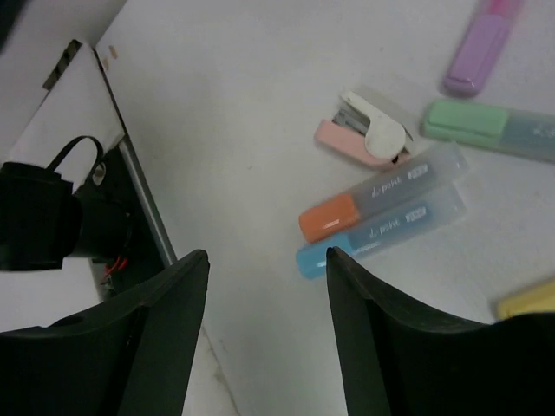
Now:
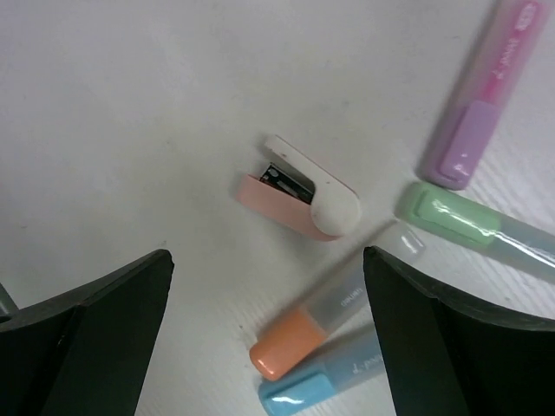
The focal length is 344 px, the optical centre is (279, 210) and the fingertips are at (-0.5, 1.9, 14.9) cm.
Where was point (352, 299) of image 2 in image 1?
[381, 193]
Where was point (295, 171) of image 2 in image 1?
[357, 112]
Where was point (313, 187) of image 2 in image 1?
[369, 122]
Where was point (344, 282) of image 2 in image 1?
[381, 182]
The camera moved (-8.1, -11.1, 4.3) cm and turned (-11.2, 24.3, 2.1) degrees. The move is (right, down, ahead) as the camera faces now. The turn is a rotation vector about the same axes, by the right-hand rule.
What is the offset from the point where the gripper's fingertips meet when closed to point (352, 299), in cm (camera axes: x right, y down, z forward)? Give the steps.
Match in image 1: (381, 193)
Lens distortion: small
Without the rotation = (381, 193) rotated by (11.2, -24.3, -2.1) degrees = (230, 124)
Parallax in y = 124 − 299 = -175 px
Pixels from centre = 124 − 210 = -86 px
Depth = (focal length × move down − pixels from centre × move ahead) / parallax = (344 × (-11.1) − (-86) × 4.3) / (-175) = (-3818.4 − (-369.8)) / (-175) = -3448.6 / (-175) = 19.7 cm
Right of the camera = (x − centre x) × depth / focal length = (352 − 279) × 19.7 / 344 = 4.2 cm
Down from the camera = (y − centre y) × depth / focal length = (299 − 210) × 19.7 / 344 = 5.1 cm
From the fingertips = (right, down, depth) − fingertips = (4.2, 5.1, 19.7) − (-0.5, 1.9, 14.9) = (4.7, 3.2, 4.8) cm
Between the fingers? no
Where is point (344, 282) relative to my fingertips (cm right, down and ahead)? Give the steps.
Match in image 1: (381, 182)
Lens distortion: small
Without the rotation = (381, 182) rotated by (11.2, -24.3, -2.1) degrees = (230, 112)
Parallax in y = 112 − 282 = -170 px
Pixels from centre = 112 − 210 = -98 px
Depth = (focal length × move down − pixels from centre × move ahead) / parallax = (344 × (-11.1) − (-98) × 4.3) / (-170) = (-3818.4 − (-421.4)) / (-170) = -3397 / (-170) = 20.0 cm
Right of the camera = (x − centre x) × depth / focal length = (344 − 279) × 20.0 / 344 = 3.8 cm
Down from the camera = (y − centre y) × depth / focal length = (282 − 210) × 20.0 / 344 = 4.2 cm
From the fingertips = (right, down, depth) − fingertips = (3.8, 4.2, 20.0) − (-0.5, 1.9, 14.9) = (4.3, 2.3, 5.1) cm
Between the fingers? no
